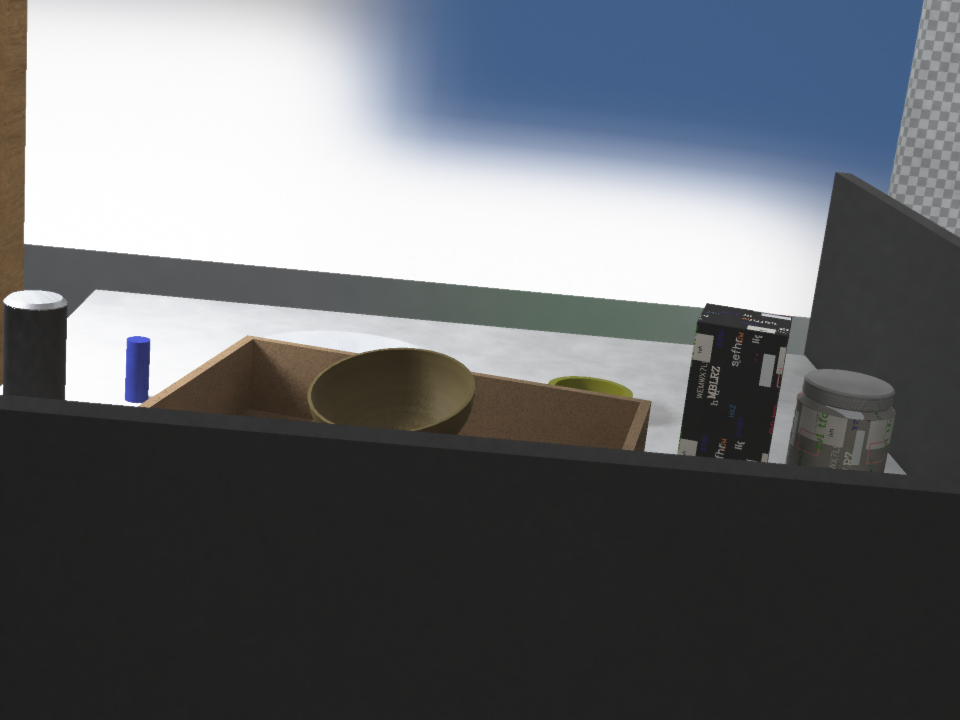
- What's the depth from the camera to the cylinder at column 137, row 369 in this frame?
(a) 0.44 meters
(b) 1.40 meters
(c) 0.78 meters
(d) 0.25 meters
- (b)
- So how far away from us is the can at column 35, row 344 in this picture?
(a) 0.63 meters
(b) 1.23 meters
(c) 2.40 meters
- (b)
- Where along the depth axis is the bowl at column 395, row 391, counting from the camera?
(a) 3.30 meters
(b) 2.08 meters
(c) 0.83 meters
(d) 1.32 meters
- (d)
